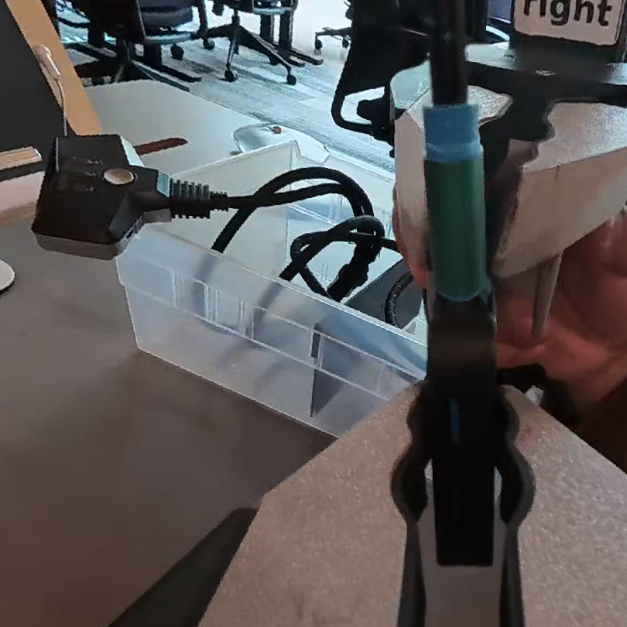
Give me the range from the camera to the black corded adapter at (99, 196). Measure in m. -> ~0.387 metres.
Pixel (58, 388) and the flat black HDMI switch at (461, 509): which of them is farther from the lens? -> Pixel (58, 388).
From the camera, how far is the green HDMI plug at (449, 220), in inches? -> ~4.6 inches.
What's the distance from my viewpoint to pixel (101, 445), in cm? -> ~38.9 centimetres.
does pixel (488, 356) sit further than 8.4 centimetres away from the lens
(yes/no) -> Yes.
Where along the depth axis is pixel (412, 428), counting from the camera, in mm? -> ~112 millimetres.
